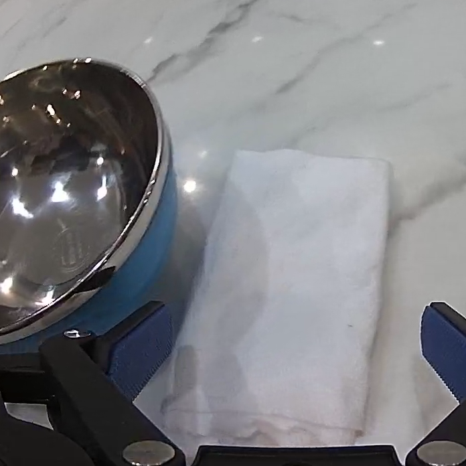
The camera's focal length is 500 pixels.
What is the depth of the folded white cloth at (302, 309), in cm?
20.3
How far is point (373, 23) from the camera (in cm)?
32.0
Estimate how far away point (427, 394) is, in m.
0.18
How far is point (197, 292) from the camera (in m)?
0.20
